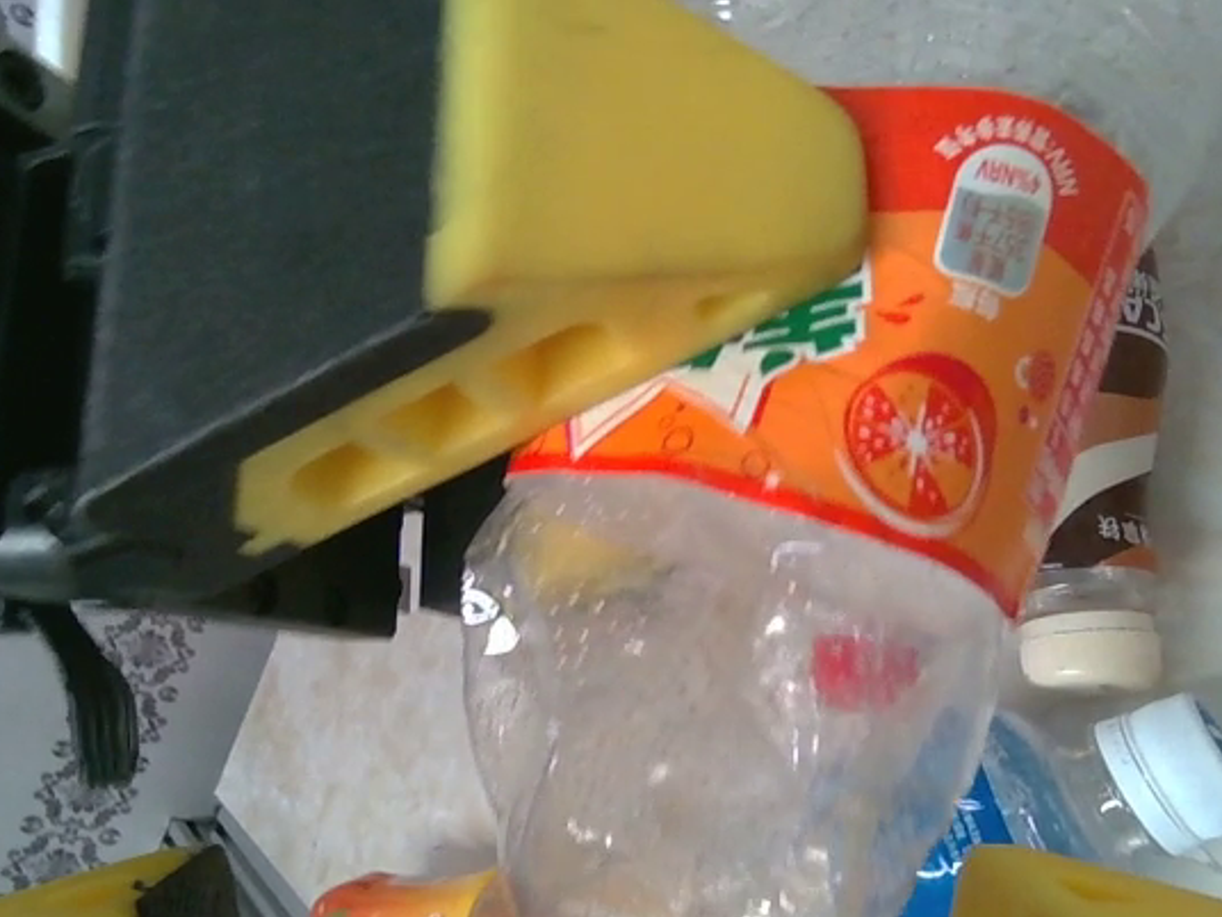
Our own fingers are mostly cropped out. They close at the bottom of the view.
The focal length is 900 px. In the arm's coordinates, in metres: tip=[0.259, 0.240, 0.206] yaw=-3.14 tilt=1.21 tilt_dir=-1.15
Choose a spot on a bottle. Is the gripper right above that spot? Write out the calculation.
Bottle: at (742, 589)
Going straight down, the gripper lands at: (594, 891)
Error right in the image ≈ 0.028 m
Error up in the image ≈ 0.021 m
Image right, in the arm's axes = (cos(yaw), sin(yaw)) = (cos(-3.14), sin(-3.14)) = (-1.000, -0.002)
Image up, in the arm's axes = (-sin(yaw), cos(yaw)) = (0.002, -1.000)
Move = error right × image right + error up × image up = 0.028 × (-1.000, -0.002) + 0.021 × (0.002, -1.000) = (-0.028, -0.021) m
Target = tip + move = (0.259, 0.240) + (-0.028, -0.021) = (0.231, 0.219) m
Distance to move = √((-0.028)² + (-0.021)²) = 0.035 m
Lined up (within 0.02 m)? 0.035 ≥ 0.02, so no
